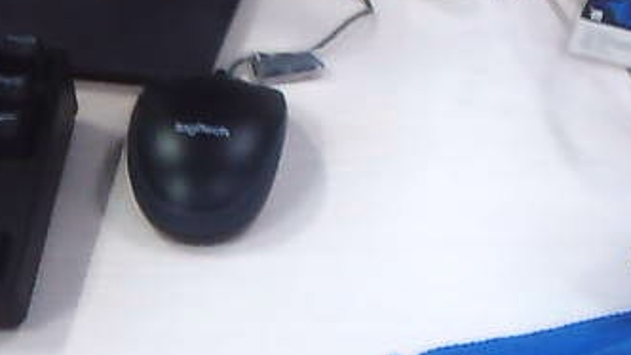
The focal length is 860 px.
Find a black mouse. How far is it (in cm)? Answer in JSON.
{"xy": [204, 147], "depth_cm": 32.2}
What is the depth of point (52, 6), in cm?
44.9
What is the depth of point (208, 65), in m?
0.42
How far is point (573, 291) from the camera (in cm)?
33.1
